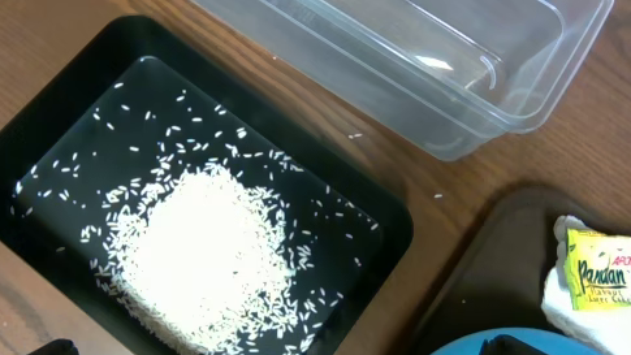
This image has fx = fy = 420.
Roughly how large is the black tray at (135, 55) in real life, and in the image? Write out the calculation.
Real size ≈ 27.6 cm
Opposite edges: (42, 92), (341, 339)
Apparent size = √((341 - 42)² + (339 - 92)²) = 388 px
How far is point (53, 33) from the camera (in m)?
0.351
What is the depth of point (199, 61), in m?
0.320
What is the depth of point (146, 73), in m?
0.344
